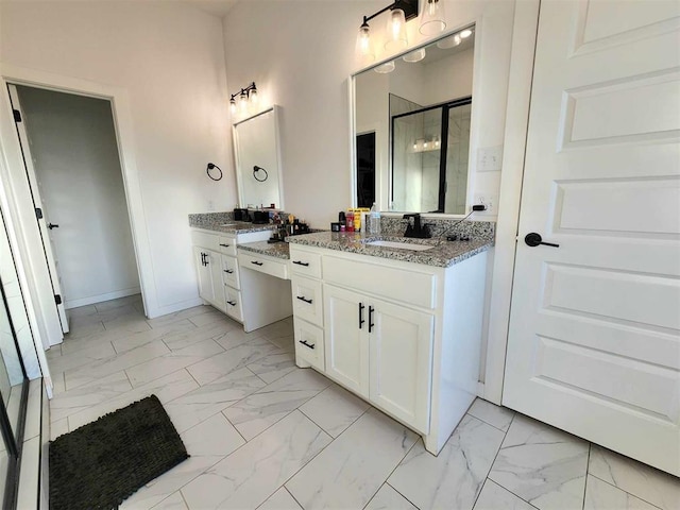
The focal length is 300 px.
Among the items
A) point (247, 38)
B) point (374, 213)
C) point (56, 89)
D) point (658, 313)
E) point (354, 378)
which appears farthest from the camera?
point (247, 38)

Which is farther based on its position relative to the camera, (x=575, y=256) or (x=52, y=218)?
(x=52, y=218)

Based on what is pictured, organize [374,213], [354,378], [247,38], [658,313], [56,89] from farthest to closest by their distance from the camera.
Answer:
[247,38] → [56,89] → [374,213] → [354,378] → [658,313]

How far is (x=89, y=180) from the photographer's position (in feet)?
10.9

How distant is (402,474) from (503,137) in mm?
1612

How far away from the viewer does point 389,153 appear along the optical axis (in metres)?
1.98

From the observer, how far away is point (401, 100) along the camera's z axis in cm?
188

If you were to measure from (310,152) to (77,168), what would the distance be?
8.85ft

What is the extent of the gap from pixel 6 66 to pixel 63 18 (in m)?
0.56

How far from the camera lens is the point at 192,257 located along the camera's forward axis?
319 centimetres

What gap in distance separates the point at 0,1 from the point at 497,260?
144 inches

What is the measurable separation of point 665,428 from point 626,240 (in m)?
0.78

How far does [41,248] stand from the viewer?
243 cm

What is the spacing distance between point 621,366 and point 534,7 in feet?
5.09

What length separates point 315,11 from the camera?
7.19 feet

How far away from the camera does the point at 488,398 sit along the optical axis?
66.7 inches

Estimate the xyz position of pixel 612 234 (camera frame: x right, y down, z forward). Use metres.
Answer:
(1.10, -0.08, 1.21)

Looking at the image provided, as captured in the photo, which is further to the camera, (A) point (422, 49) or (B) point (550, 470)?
(A) point (422, 49)

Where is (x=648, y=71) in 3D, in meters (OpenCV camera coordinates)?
(1.10, -0.66, 1.07)

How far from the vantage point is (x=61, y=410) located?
1707 millimetres

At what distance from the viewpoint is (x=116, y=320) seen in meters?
2.96

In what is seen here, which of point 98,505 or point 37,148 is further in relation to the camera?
point 37,148

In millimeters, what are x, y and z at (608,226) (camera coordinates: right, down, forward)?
(1085, -114, 1212)
